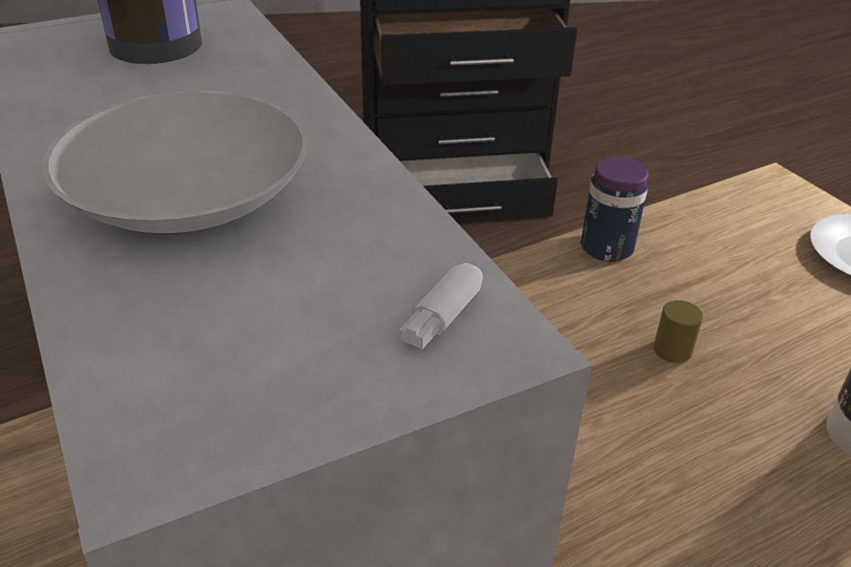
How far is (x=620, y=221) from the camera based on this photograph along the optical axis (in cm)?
113.1

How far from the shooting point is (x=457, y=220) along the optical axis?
96.95 inches

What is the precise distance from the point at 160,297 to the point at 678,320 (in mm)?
729

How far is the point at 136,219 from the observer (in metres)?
0.395

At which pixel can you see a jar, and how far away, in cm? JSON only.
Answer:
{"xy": [614, 208], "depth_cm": 111.9}

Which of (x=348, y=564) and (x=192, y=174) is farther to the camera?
(x=192, y=174)

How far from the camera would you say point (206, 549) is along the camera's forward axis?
1.042 ft

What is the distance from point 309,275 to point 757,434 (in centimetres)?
69.6

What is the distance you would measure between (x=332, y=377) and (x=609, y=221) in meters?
0.836

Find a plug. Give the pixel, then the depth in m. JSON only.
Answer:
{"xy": [441, 305], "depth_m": 0.375}

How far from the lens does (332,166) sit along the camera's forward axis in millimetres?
492

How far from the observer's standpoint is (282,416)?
13.38 inches

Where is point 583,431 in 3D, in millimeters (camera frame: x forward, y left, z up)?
(933, -175, -164)

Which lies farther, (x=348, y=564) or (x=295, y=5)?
(x=295, y=5)

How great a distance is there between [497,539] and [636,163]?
2.674 feet

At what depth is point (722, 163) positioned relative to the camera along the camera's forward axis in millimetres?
2803

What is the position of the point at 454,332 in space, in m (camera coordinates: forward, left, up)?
(0.382, -0.013, -0.022)

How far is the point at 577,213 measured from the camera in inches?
100.48

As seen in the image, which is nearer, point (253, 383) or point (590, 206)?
point (253, 383)
